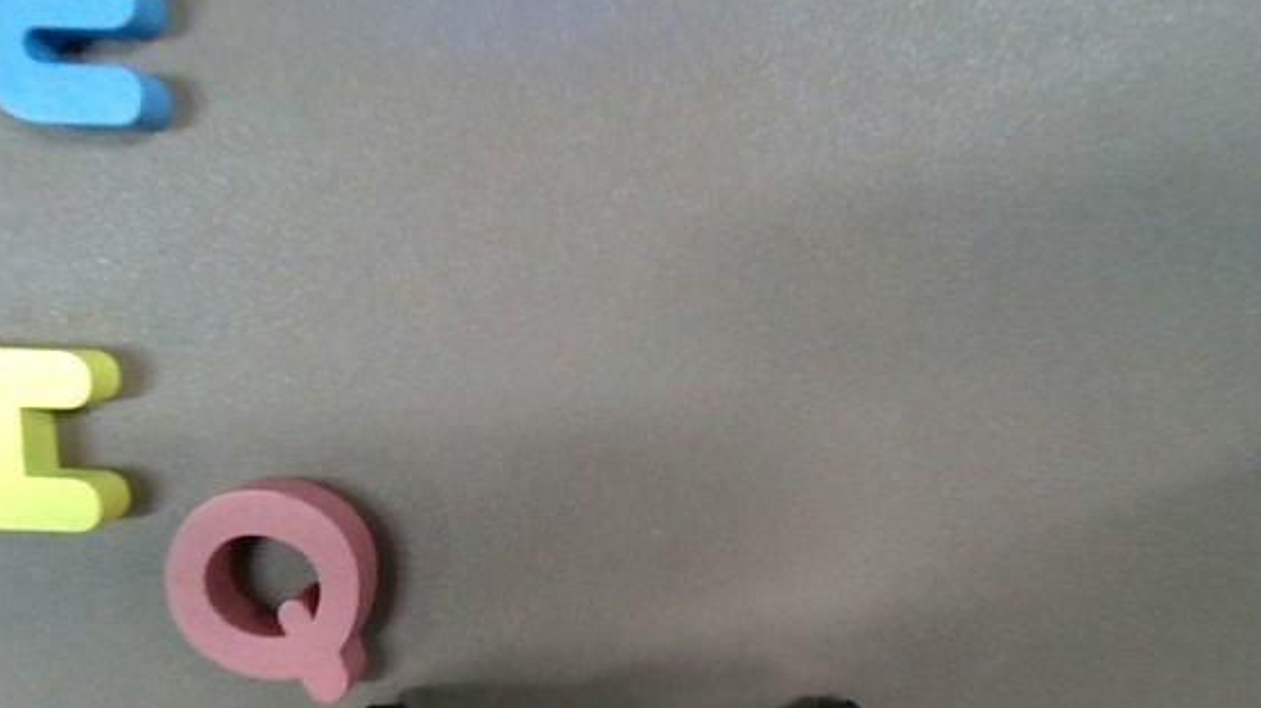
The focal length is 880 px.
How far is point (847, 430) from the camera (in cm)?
14.3
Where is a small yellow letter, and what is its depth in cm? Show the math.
Position in the image: (10, 390)
Edge pixels: (35, 349), (35, 530)
Size in the image = 530 - 349 = 181 px
Actual size: about 2.9 cm
Distance = focal length * actual size / size in the image = 880 * 2.9 / 181 = 14.1 cm
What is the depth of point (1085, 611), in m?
0.148
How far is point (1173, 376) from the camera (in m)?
0.141
